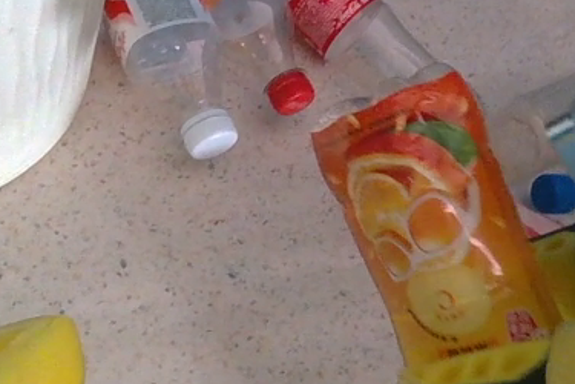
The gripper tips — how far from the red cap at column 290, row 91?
0.308 m

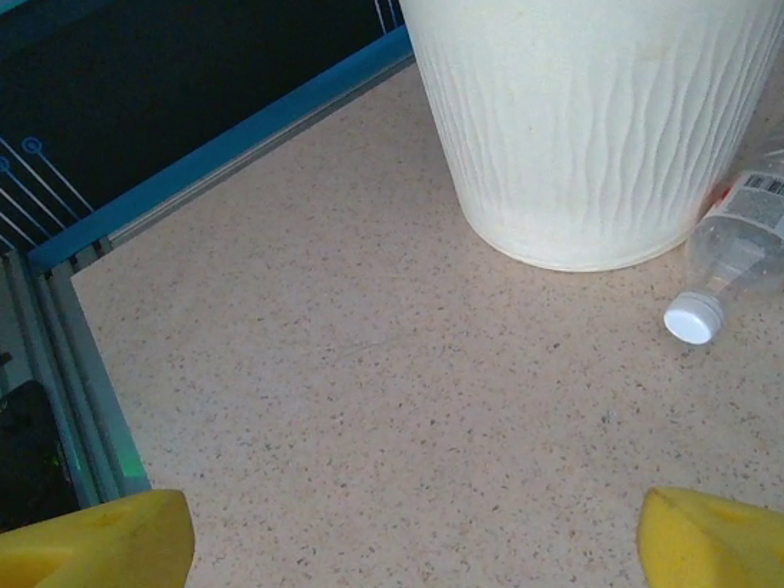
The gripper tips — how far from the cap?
0.312 m

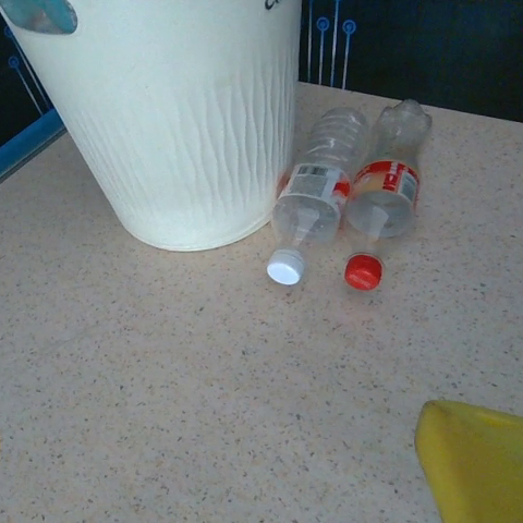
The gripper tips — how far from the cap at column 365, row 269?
0.304 m

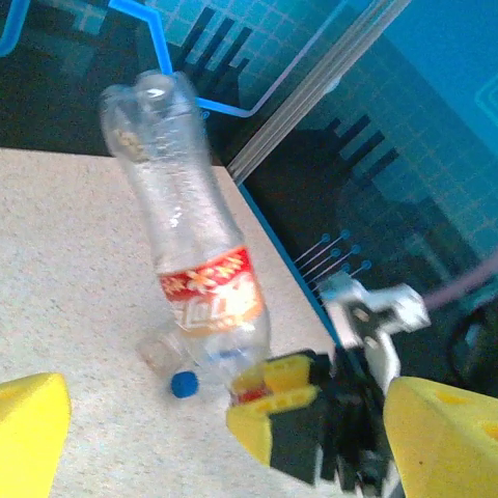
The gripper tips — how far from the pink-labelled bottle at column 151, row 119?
0.182 m

